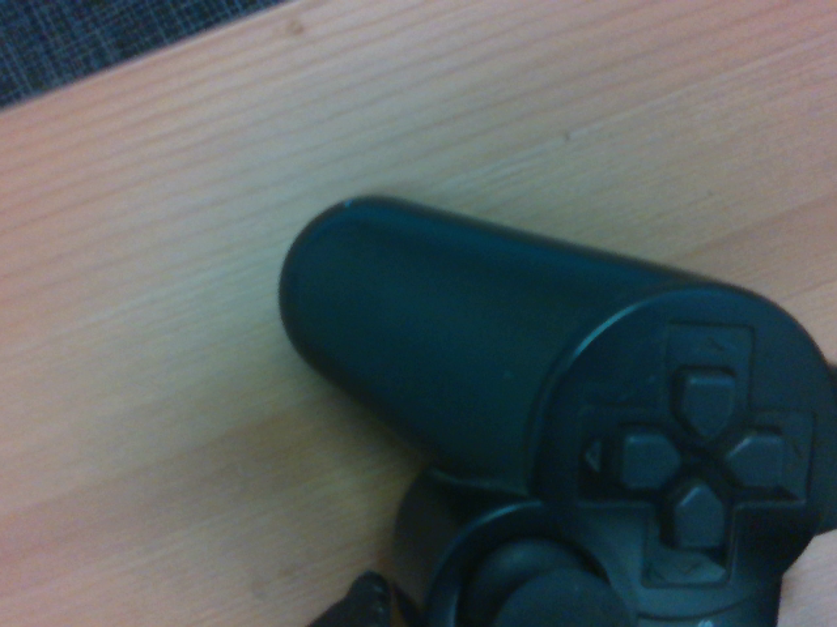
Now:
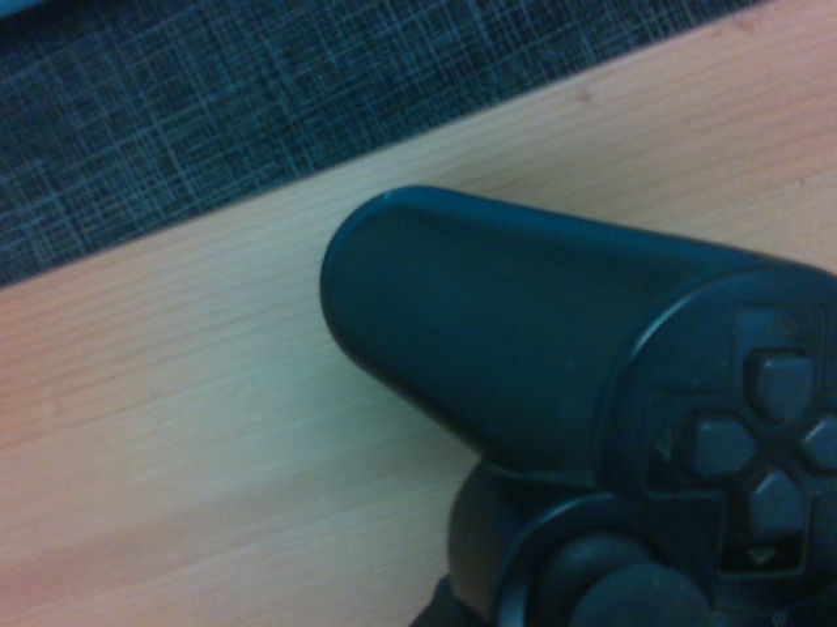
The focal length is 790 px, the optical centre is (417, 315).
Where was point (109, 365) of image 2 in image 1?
out of view
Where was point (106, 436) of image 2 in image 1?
out of view
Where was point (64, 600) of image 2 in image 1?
out of view
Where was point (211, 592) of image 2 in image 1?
out of view
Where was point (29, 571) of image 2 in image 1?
out of view
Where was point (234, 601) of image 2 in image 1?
out of view
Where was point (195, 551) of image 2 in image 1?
out of view
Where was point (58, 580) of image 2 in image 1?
out of view
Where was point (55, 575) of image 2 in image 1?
out of view
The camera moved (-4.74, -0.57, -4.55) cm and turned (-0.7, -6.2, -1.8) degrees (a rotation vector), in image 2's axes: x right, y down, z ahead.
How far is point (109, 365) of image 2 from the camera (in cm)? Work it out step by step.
Match in image 1: out of view, so can't triangulate
Depth by eye ≈ 17.1 cm
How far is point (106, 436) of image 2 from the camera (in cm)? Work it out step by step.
Match in image 1: out of view, so can't triangulate
Depth by eye ≈ 17.4 cm
